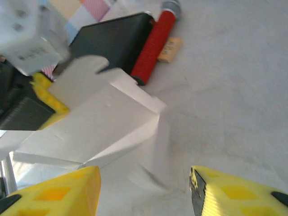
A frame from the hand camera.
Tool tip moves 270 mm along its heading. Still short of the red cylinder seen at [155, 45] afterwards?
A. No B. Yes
B
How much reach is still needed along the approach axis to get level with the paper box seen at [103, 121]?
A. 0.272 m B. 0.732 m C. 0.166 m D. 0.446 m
C
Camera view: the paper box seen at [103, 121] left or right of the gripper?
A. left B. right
A
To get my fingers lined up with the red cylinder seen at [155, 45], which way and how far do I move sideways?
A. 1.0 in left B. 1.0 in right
B
